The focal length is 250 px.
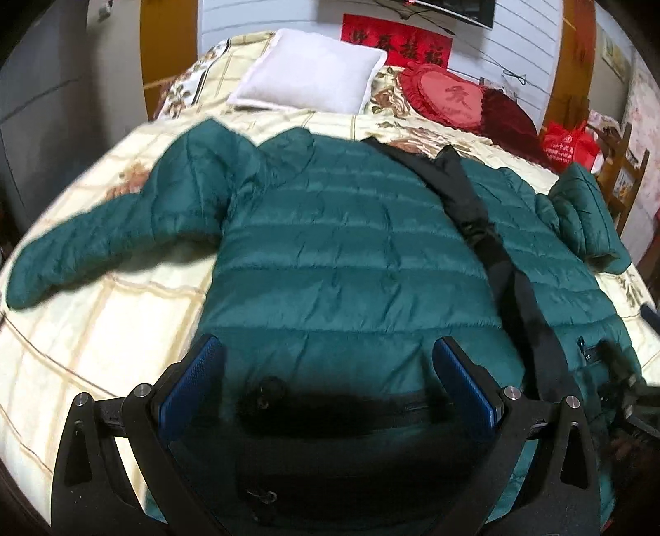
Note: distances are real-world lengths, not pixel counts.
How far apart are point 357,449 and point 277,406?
4.0cm

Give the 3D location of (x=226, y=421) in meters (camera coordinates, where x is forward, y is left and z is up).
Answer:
(0.095, 0.046, -0.069)

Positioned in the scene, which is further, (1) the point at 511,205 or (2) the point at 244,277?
(1) the point at 511,205

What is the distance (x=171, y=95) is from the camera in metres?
0.590

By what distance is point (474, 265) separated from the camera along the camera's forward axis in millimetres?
177

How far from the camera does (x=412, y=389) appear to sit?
107 millimetres

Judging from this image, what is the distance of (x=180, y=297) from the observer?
0.540 ft

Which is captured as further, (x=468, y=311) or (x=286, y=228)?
(x=286, y=228)

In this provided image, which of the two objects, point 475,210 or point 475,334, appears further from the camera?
point 475,210

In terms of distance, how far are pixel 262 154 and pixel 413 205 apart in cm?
15.8

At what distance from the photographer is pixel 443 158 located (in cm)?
31.3

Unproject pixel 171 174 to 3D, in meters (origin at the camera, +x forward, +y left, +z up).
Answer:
(0.183, 0.136, 0.085)

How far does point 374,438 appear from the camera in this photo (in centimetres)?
9.2

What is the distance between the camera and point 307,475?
3.14 inches

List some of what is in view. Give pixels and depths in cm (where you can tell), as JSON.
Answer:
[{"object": "white pillow", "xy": [314, 78], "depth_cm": 57.8}, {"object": "dark green quilted jacket", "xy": [351, 256], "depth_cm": 16.8}, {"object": "bed", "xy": [103, 326]}]

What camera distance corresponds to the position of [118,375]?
0.116 metres

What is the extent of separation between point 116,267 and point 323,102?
0.659m

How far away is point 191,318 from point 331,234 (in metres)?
0.116
